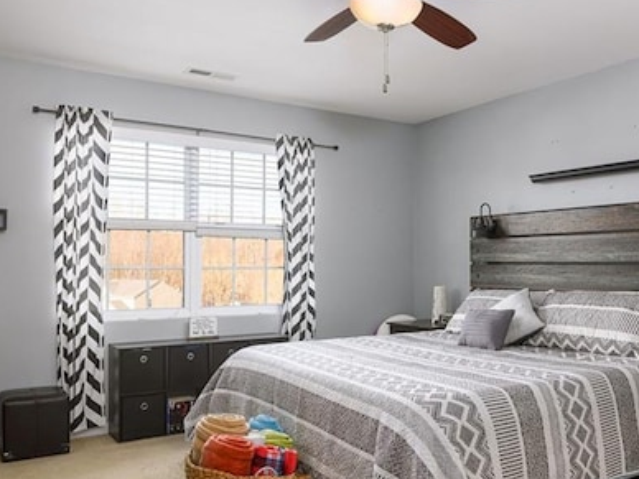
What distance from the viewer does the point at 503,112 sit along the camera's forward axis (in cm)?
517

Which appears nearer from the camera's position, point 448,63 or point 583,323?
point 583,323

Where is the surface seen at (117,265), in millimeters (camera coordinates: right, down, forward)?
(-1484, 201, 4917)

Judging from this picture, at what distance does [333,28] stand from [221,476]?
82.4 inches

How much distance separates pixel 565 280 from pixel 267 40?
2599 millimetres

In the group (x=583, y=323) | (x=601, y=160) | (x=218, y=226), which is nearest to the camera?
(x=583, y=323)

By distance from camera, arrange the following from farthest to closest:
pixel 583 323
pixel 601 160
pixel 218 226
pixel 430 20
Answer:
pixel 218 226, pixel 601 160, pixel 583 323, pixel 430 20

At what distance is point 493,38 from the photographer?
12.6ft

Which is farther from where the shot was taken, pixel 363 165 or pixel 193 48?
pixel 363 165

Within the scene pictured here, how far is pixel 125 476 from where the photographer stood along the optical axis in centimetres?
376

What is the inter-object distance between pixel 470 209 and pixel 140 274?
275 cm

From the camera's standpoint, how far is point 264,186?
216 inches

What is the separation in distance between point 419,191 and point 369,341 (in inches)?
96.0

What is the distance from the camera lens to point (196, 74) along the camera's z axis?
476 cm

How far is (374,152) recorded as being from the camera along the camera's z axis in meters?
5.97

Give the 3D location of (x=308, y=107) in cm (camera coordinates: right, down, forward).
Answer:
(-8, -114, 562)

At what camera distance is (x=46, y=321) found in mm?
4619

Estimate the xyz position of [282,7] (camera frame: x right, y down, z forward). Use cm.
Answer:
(-19, -124, 350)

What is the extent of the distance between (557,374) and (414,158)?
3651 millimetres

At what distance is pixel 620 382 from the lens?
9.51 feet

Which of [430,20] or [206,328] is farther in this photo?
[206,328]

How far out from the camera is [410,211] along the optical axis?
20.2 feet

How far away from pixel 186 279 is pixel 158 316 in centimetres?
36
